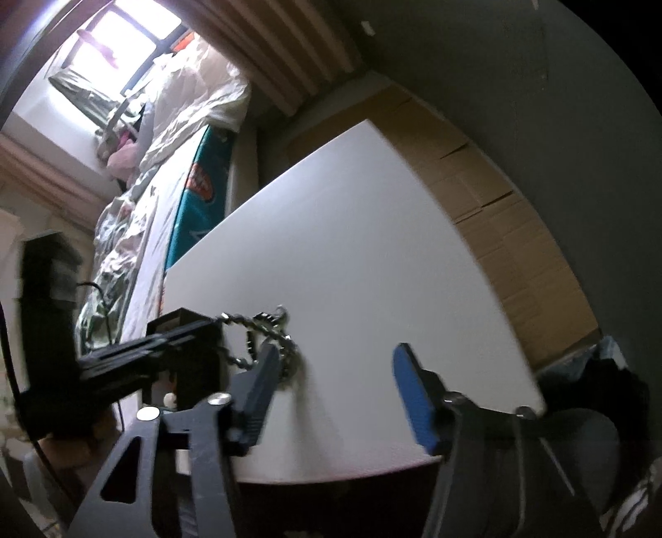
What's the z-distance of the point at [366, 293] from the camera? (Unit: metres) Approximately 0.200 m.
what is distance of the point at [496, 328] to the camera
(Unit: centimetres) Estimated at 13.8 cm.
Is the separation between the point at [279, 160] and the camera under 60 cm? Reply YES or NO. NO.
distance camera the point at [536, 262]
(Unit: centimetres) About 47.4 cm from the camera.
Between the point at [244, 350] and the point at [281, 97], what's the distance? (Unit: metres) About 1.390 m.
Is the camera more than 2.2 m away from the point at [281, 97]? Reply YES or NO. NO.
